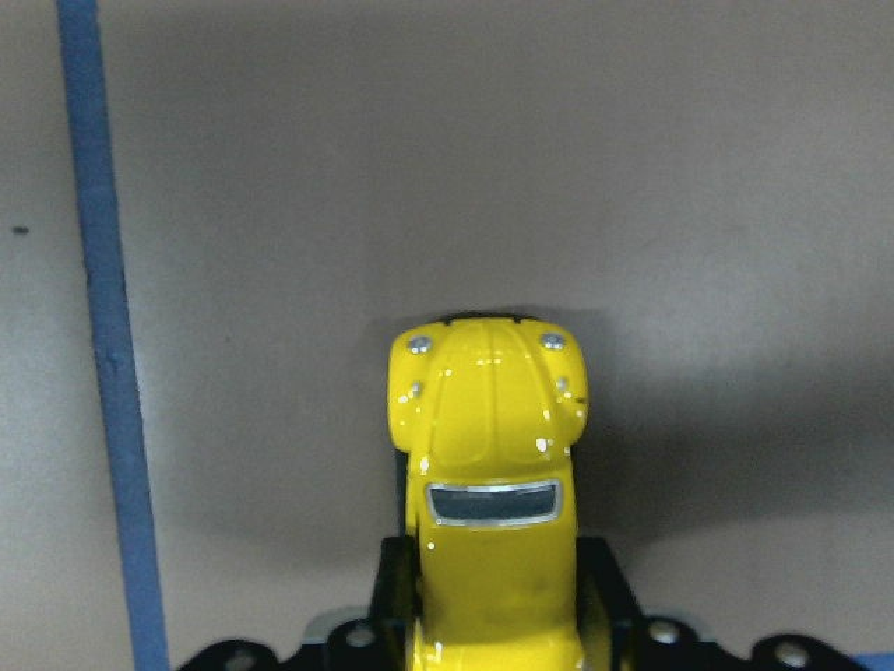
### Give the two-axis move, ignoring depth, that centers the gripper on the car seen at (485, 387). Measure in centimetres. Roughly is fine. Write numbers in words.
left by zero centimetres; up by five centimetres

